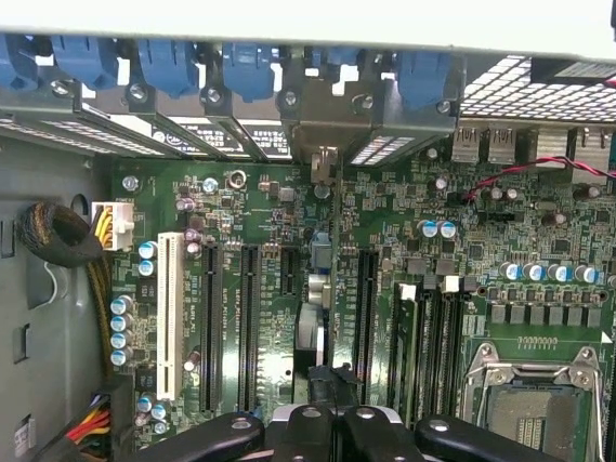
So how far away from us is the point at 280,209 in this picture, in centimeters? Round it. about 22 cm
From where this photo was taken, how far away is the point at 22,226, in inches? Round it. about 6 in
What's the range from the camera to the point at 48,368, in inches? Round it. about 7 in
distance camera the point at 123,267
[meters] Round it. about 0.22 m
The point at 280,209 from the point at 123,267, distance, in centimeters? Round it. about 9 cm
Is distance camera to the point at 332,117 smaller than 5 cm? no
